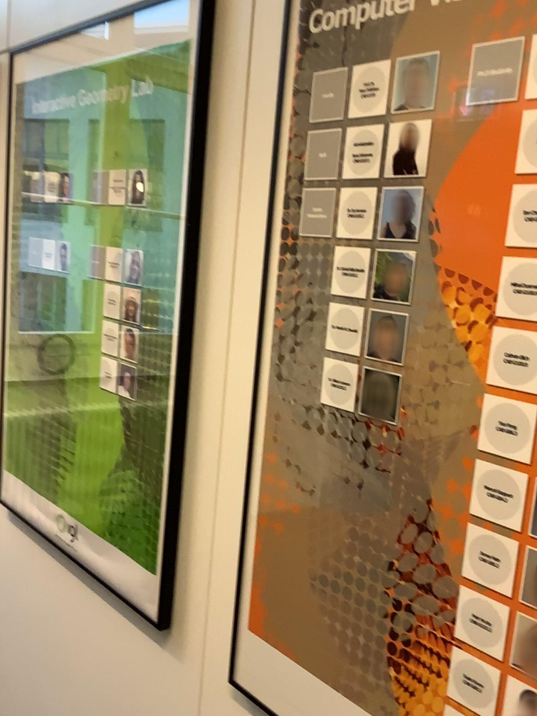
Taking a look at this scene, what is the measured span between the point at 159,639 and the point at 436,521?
0.89 meters

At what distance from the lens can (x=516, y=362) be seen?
0.92 metres

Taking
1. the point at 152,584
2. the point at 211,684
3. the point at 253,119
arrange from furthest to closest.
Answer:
the point at 152,584
the point at 211,684
the point at 253,119

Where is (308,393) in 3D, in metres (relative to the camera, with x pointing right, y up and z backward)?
(0.07, -0.06, -1.21)

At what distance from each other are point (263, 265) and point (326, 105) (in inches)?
11.9

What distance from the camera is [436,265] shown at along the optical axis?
1.00 m

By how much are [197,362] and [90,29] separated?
0.91 metres

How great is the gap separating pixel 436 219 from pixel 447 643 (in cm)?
58

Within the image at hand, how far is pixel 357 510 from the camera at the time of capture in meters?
1.14

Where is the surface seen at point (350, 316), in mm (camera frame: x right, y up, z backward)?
(125, 62, -1126)

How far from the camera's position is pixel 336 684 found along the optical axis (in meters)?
1.19

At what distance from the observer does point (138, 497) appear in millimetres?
1649

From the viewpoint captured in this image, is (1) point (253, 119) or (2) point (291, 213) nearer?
(2) point (291, 213)

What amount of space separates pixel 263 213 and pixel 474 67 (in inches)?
19.0

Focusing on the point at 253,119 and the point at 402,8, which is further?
the point at 253,119

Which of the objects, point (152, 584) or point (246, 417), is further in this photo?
point (152, 584)

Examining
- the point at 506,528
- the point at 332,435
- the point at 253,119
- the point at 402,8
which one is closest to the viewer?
the point at 506,528

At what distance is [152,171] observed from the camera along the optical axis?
1585 mm

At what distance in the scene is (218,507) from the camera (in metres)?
1.46

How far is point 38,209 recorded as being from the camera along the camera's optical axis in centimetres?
205

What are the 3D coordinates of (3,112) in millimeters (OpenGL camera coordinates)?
(-784, 726, -2212)

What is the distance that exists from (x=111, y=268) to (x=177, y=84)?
445 mm

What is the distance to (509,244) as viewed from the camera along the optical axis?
922 millimetres
